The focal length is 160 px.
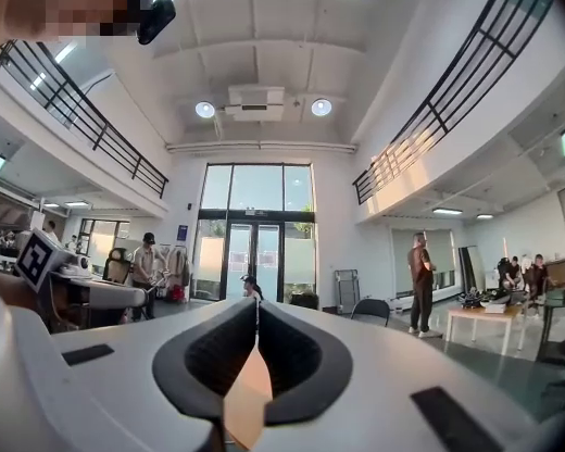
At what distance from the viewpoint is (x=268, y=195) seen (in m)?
4.587

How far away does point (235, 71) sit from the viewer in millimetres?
2985

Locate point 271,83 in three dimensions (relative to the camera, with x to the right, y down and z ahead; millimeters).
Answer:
(-185, -3734, 3449)

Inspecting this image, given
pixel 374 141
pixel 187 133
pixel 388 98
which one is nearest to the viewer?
pixel 388 98

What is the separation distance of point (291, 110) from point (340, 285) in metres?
4.994

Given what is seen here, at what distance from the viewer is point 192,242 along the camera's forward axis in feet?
12.881

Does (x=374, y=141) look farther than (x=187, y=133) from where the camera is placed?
No

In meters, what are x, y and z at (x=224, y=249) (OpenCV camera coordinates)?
(-1.523, 0.628, 4.114)

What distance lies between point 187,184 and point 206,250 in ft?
6.715

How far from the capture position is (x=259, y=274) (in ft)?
13.378

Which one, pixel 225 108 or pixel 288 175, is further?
pixel 288 175

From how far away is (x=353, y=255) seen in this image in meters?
4.131

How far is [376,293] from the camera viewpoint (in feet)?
12.838

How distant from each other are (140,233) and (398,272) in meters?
7.406

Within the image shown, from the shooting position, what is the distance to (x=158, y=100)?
9.517 feet

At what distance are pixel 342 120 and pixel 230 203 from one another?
4.261m

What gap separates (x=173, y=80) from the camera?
277.9 cm

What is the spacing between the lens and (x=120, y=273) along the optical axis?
1.265 m

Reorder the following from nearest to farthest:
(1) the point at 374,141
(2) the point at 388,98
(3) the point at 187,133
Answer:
(2) the point at 388,98, (1) the point at 374,141, (3) the point at 187,133

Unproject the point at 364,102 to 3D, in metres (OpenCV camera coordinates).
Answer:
(2.085, -2.947, 3.269)

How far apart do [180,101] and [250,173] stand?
297.4 centimetres

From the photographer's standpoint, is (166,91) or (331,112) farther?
(331,112)

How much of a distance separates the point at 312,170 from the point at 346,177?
1.017 m
